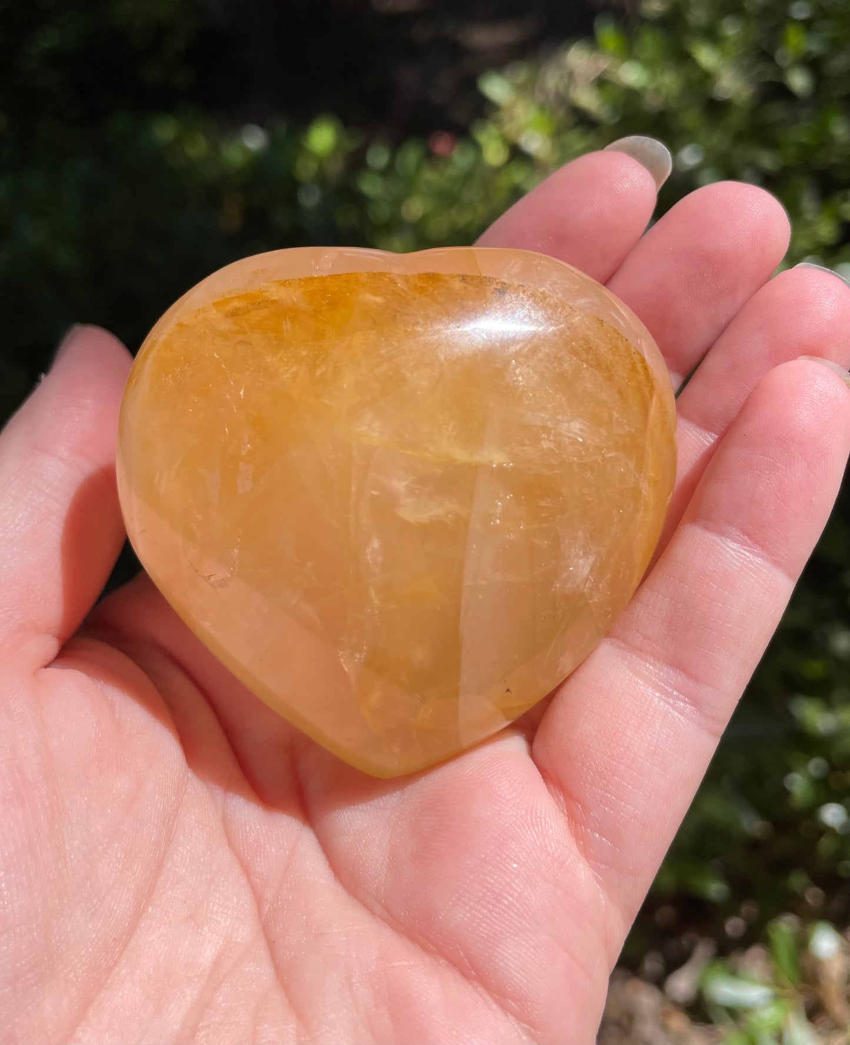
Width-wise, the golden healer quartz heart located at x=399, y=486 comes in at 7 cm.
